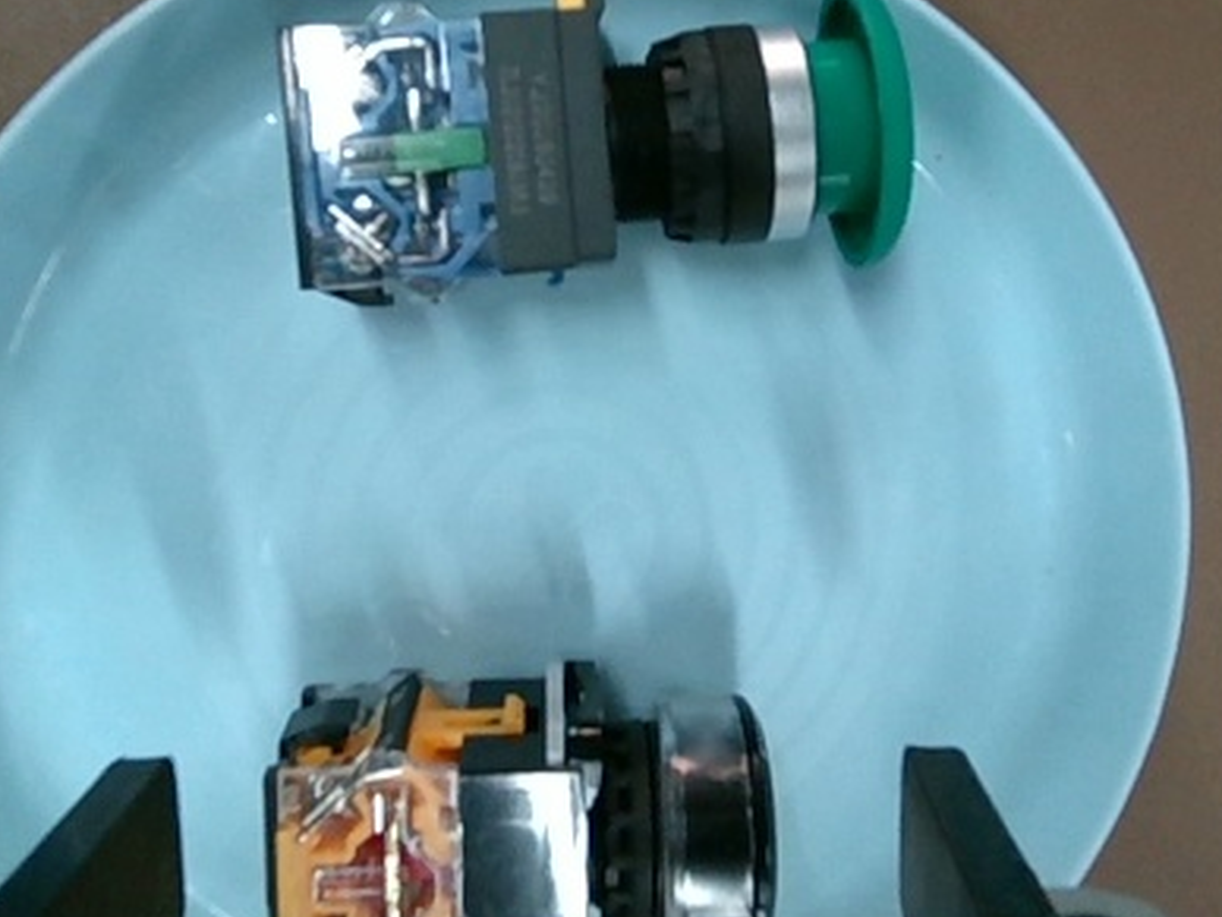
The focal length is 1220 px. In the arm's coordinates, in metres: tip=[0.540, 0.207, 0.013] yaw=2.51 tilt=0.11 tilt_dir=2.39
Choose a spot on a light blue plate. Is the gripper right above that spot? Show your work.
Light blue plate: pixel (168, 490)
Where the gripper would land: (547, 777)
Gap right in the picture ≈ -0.053 m
Gap up in the picture ≈ 0.037 m
Picture right, in the arm's axes = (cos(yaw), sin(yaw)) = (cos(2.51), sin(2.51)) = (-0.807, 0.590)
Picture up, in the arm's axes = (-sin(yaw), cos(yaw)) = (-0.590, -0.807)
Move = gap right × picture right + gap up × picture up = -0.053 × (-0.807, 0.590) + 0.037 × (-0.590, -0.807) = (0.021, -0.061) m
New position = tip + move = (0.540, 0.207) + (0.021, -0.061) = (0.561, 0.146) m
Length of the move = √(0.021² + (-0.061)²) = 0.065 m
Lined up (within 0.02 m)? 0.065 ≥ 0.02, so no
